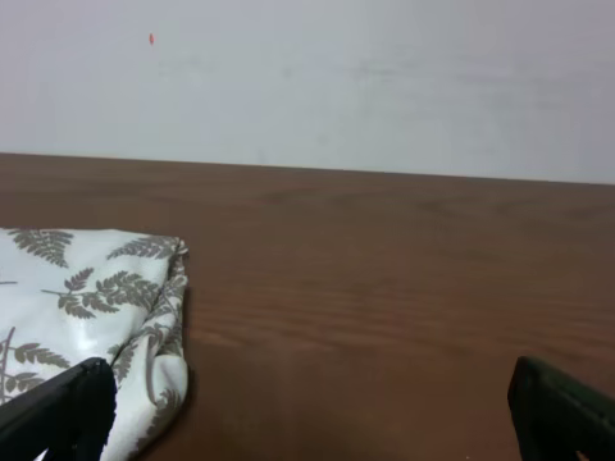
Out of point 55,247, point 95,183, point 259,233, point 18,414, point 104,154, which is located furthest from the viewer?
point 104,154

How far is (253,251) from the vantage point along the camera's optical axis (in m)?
0.422

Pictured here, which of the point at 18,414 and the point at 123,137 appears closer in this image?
the point at 18,414

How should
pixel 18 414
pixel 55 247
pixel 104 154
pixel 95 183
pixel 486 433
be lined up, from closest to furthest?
pixel 18 414 < pixel 486 433 < pixel 55 247 < pixel 95 183 < pixel 104 154

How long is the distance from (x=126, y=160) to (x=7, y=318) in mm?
389

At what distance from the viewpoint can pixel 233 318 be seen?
13.39 inches

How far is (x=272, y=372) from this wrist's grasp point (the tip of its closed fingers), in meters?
0.214

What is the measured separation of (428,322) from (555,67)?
40.4 cm

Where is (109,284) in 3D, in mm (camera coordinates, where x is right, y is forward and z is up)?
(-143, 297, -39)

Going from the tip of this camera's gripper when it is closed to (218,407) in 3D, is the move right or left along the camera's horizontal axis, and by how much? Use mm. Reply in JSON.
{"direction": "left", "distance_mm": 56}

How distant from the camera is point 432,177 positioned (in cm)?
60.5

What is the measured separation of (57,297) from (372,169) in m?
0.445

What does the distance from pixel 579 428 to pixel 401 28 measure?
531mm

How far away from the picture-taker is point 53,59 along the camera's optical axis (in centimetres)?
53.9

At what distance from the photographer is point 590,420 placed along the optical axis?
0.216ft

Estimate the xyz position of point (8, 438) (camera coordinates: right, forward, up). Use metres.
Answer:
(-0.049, 0.067, -0.034)

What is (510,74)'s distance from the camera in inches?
21.17

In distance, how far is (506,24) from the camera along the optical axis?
50.8cm

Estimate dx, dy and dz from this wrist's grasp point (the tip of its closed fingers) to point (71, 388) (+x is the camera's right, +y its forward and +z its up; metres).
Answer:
(-0.046, -0.013, 0.002)

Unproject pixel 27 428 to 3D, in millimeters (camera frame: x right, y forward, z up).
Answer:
(-48, 71, -34)

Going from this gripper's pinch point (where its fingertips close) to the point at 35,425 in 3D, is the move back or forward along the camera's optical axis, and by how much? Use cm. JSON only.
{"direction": "back", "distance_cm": 2.3}

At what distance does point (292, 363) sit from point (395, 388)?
7.5 centimetres

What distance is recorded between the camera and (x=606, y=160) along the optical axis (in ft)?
1.959

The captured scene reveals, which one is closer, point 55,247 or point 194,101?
point 55,247

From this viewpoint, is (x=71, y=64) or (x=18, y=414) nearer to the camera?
(x=18, y=414)

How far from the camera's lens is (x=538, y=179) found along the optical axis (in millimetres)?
613

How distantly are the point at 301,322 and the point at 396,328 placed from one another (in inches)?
3.06
